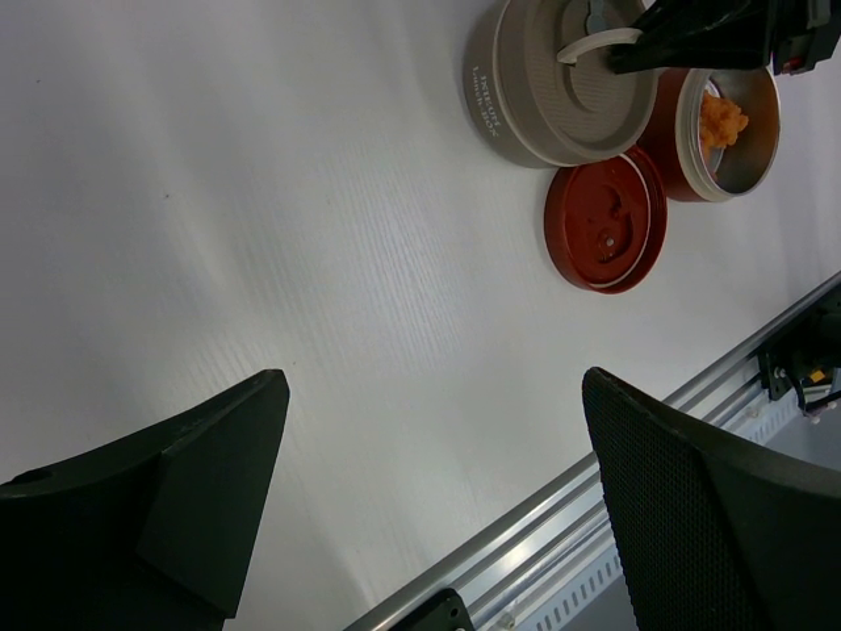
Prompt: Facing the lens head-on, would the red lid be off to your left or right?
Response: Left.

Prompt: Which side of centre would the round beige container near <547, 112> appear on in a copy of this photo wrongly mirrored left-to-right once, left or right?
Response: Left.

